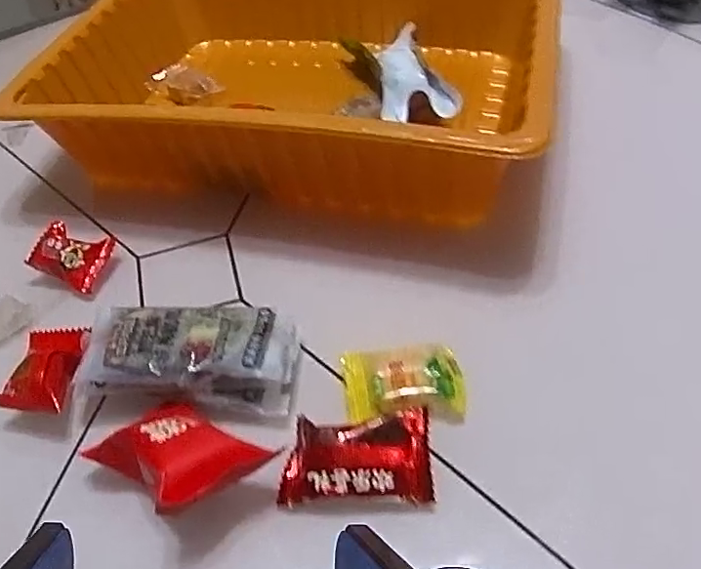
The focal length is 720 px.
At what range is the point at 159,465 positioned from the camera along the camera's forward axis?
228mm

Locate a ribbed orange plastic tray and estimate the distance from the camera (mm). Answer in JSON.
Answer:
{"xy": [254, 158], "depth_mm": 338}

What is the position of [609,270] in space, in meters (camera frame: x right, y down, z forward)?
(0.119, -0.008, 0.319)

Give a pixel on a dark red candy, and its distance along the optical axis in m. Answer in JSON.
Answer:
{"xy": [354, 465], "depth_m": 0.247}

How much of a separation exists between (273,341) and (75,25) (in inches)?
9.99

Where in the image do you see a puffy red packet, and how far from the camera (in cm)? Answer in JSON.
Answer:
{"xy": [180, 457], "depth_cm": 23.1}

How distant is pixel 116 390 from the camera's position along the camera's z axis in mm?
273

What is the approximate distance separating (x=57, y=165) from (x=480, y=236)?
0.25m

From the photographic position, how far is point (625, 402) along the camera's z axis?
0.27 meters

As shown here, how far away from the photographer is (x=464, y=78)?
16.88 inches

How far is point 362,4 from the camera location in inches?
17.76

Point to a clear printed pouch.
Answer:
[193,354]

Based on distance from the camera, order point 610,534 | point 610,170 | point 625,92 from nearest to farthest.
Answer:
point 610,534 → point 610,170 → point 625,92

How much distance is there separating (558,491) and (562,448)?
1.8cm

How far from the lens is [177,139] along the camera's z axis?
1.114 ft

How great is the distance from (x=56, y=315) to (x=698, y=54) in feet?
1.43

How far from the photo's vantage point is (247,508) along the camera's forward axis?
0.829 ft

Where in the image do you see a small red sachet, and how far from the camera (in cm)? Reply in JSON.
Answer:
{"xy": [37, 370], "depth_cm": 28.0}

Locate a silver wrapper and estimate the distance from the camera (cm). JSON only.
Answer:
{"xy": [404, 79], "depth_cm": 38.4}

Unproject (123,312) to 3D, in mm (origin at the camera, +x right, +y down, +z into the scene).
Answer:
(-93, 11, 292)

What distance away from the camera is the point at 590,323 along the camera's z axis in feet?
0.98

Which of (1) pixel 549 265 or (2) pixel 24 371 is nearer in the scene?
(2) pixel 24 371

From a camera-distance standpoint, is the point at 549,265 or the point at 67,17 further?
the point at 67,17
